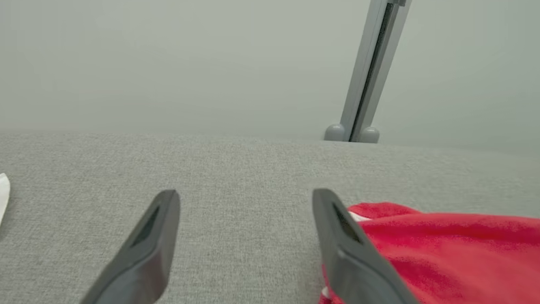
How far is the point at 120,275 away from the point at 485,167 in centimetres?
38.0

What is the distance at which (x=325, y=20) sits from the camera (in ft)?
1.994

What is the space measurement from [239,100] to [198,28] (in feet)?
0.499

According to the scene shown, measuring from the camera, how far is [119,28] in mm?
591

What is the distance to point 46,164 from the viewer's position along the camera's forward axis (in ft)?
0.923

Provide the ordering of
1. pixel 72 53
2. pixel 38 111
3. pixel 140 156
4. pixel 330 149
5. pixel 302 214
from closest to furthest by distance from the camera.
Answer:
pixel 302 214
pixel 140 156
pixel 330 149
pixel 72 53
pixel 38 111

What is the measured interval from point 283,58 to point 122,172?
432 millimetres

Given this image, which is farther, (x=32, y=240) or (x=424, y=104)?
(x=424, y=104)

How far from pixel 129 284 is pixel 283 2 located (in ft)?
1.943

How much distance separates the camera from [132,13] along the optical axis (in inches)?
22.86

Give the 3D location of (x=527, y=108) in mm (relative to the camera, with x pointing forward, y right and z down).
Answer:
(710, 531, -88)

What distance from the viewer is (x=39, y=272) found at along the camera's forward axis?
0.595ft

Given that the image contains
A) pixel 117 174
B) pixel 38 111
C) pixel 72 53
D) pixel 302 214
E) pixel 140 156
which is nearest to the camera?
pixel 302 214

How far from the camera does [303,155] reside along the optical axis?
0.337 meters

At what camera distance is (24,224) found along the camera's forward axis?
213 millimetres

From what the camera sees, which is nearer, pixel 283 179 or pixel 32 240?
pixel 32 240

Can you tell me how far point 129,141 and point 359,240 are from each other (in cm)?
30.0

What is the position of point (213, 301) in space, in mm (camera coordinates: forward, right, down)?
(176, -31, 82)

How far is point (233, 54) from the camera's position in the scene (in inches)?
24.70

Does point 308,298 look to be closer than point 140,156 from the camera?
Yes

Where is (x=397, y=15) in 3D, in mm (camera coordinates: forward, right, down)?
(608, 222, -237)

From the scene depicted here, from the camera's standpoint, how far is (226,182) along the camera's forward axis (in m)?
0.278

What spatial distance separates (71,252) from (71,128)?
0.582 meters
